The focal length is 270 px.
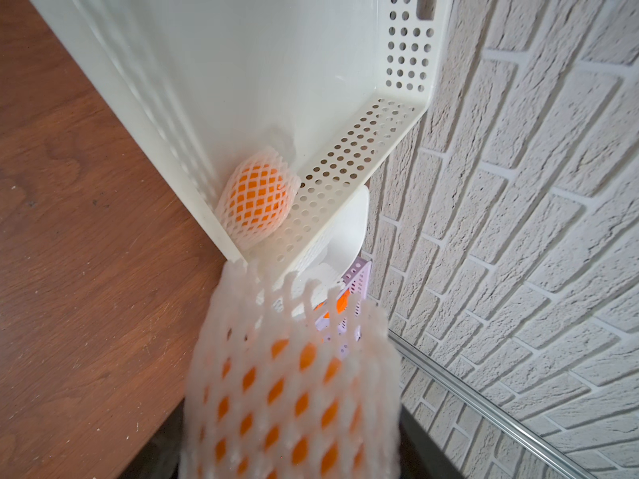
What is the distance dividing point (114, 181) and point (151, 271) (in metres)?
0.091

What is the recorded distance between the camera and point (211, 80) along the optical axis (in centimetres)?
21.4

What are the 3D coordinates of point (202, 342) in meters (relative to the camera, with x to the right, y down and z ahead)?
(-0.032, 0.026, 0.068)

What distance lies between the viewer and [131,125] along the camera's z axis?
114 mm

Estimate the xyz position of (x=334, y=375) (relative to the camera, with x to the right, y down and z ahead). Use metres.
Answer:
(0.003, 0.031, 0.065)

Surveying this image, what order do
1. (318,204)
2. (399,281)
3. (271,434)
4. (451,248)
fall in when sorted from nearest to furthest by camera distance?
(271,434) < (318,204) < (451,248) < (399,281)

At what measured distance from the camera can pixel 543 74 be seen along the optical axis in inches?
13.70

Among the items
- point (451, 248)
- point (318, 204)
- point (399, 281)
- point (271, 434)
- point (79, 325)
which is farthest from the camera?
point (399, 281)

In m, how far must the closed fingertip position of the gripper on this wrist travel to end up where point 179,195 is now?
0.119

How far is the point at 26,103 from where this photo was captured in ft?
0.446

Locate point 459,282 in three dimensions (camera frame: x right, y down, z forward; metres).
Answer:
(0.286, 0.086, 0.595)

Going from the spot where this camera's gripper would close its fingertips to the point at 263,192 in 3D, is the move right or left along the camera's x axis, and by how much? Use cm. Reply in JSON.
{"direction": "left", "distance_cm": 4.4}

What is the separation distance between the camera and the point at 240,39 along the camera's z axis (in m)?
0.220

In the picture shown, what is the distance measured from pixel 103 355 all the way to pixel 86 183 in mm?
164

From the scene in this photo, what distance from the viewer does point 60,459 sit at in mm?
245

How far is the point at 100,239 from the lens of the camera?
0.195 m

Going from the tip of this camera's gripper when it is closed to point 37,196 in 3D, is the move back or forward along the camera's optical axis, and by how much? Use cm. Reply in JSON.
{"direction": "forward", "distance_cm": 6.1}

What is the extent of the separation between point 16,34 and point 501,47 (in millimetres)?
454

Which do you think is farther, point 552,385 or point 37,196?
point 552,385

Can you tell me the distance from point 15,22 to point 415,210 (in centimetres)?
55.9

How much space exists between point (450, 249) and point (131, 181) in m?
0.547

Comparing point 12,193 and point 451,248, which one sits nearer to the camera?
point 12,193

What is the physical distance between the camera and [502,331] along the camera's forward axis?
594 millimetres

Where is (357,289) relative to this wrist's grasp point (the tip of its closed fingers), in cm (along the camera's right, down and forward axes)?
(8.7, 4.8, 48.9)

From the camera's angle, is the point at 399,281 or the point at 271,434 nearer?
the point at 271,434

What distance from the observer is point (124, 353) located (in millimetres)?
257

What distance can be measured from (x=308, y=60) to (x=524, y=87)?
27.2cm
